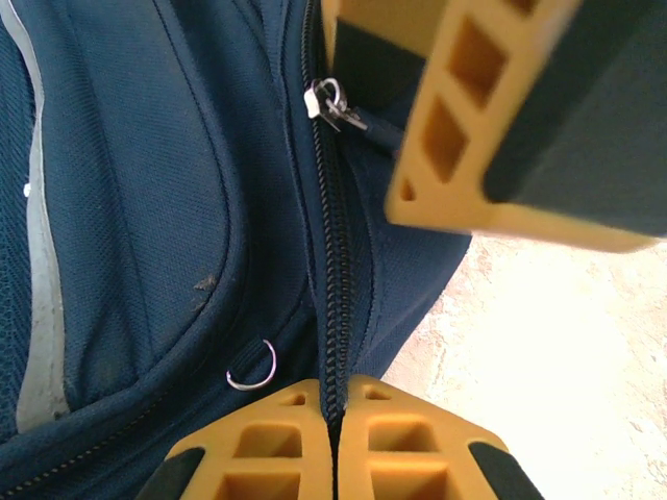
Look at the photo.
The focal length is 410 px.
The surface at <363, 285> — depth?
Its depth is about 8.9 centimetres.
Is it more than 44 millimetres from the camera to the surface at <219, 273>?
yes
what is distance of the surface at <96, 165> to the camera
The surface at <96, 165> sits about 10.8 centimetres away.
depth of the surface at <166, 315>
I'd say 9.7 centimetres.
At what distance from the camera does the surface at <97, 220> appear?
Roughly 10.1 centimetres from the viewpoint.
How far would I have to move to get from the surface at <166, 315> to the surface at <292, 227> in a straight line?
Around 3.8 centimetres, point to point.
